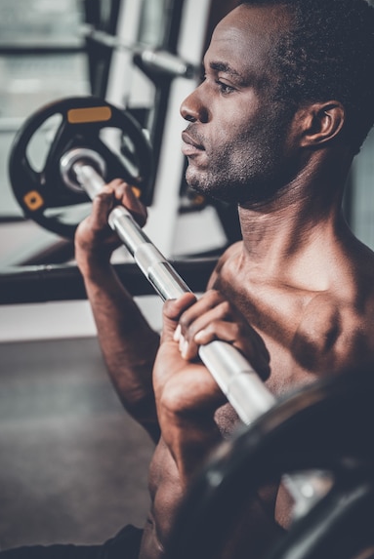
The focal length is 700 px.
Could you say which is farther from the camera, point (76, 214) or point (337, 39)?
point (76, 214)

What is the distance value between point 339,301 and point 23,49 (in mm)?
3525

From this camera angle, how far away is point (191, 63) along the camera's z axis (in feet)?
7.95

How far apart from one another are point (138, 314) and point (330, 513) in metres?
0.84

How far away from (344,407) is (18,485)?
70.6 inches

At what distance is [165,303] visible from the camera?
2.56ft

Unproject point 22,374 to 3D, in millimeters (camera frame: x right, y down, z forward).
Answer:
(-631, 364, 2708)

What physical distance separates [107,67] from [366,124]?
10.5ft

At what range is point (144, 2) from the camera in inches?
148

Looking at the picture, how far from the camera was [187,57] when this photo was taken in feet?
8.54

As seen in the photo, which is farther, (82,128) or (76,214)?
(76,214)

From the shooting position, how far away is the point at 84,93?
4.23 meters

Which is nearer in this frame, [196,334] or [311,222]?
[196,334]

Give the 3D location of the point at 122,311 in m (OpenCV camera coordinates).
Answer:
(-0.11, 0.06, 1.23)

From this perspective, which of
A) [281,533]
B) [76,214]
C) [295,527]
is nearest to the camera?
[295,527]

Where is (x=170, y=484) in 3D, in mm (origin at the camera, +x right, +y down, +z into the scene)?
(-24, 291, 999)

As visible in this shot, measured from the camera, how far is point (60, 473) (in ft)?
6.81

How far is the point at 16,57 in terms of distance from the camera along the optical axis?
395 cm

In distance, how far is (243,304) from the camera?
39.4 inches

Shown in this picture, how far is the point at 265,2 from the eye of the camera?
91cm

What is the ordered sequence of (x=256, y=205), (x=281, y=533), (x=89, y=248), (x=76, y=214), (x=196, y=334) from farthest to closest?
(x=76, y=214) > (x=89, y=248) > (x=256, y=205) > (x=281, y=533) > (x=196, y=334)

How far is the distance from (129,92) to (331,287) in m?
3.11

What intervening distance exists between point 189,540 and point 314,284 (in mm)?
501
